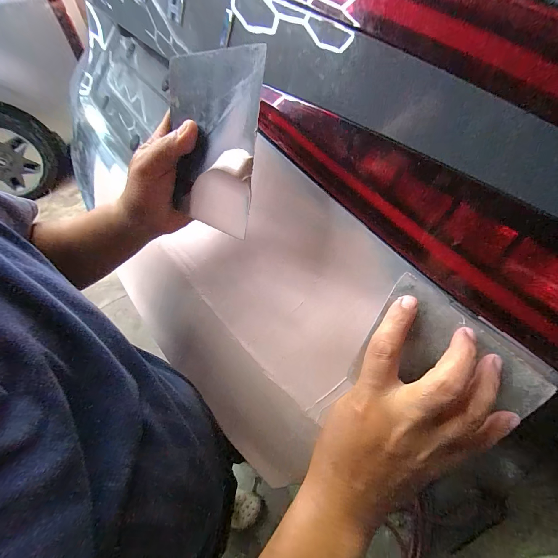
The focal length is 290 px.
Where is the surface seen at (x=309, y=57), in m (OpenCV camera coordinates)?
(0.026, -0.186, 0.242)

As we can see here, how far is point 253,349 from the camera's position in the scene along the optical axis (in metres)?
0.332

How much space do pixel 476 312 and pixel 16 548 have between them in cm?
35.5

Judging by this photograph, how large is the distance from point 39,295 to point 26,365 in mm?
58

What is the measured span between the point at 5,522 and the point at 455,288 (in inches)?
13.69

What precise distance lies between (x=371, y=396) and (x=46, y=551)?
23.5cm

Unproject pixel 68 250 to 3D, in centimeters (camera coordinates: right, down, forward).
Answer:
(-26.1, -3.6, 35.9)

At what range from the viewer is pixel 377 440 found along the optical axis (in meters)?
0.203

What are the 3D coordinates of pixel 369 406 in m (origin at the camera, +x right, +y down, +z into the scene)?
(0.065, 0.092, 0.208)

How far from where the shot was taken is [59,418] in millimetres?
216

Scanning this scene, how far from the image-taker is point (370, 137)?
9.08 inches

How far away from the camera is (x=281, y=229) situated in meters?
0.322

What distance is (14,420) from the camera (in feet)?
0.628

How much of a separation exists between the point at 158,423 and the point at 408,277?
0.945 ft

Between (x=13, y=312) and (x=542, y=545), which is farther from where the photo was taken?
(x=542, y=545)

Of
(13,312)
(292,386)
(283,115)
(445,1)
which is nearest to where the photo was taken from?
(445,1)

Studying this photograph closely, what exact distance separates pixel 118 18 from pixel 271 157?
577mm

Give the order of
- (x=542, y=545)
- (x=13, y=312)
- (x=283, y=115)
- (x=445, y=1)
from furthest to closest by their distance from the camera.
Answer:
(x=542, y=545) > (x=283, y=115) > (x=13, y=312) > (x=445, y=1)

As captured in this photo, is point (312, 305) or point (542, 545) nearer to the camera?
point (312, 305)

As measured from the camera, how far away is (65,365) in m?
0.233

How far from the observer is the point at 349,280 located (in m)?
0.288

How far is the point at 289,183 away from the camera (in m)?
0.298
